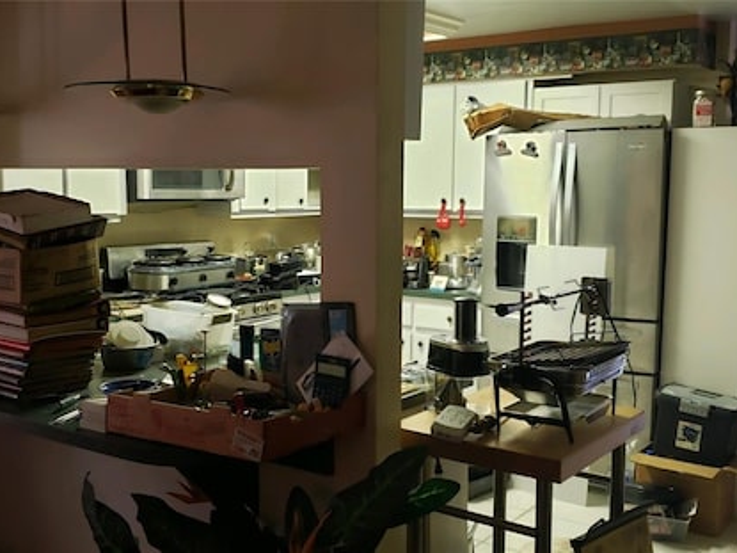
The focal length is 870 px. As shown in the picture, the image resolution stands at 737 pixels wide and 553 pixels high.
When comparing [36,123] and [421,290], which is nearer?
[36,123]

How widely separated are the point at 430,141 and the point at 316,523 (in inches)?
147

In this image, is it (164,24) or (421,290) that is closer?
(164,24)

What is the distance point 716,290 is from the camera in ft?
13.4

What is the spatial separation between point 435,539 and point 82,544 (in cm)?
115

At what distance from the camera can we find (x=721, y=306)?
4.09m

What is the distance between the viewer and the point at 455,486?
1931mm

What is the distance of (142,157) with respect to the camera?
2440mm

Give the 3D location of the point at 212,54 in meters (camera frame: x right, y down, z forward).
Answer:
(-0.41, -0.58, 2.26)

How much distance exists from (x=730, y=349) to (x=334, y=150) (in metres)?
2.77

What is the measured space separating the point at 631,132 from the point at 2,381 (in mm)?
2991

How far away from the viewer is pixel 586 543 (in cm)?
228

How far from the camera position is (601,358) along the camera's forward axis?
7.88 ft

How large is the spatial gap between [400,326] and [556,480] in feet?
1.74

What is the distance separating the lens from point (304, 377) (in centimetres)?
215

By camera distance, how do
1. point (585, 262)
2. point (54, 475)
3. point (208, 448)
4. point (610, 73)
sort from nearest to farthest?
point (208, 448) → point (54, 475) → point (585, 262) → point (610, 73)

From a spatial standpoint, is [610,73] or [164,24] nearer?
[164,24]

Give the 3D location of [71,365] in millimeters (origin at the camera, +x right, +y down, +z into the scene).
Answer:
(-840, 251, 2465)

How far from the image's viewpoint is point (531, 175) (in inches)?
175

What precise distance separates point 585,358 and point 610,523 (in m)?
0.46

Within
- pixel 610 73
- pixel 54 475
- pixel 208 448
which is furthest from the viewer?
pixel 610 73

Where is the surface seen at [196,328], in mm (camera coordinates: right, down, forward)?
(-579, 173, 2928)

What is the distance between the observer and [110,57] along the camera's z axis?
2.48m
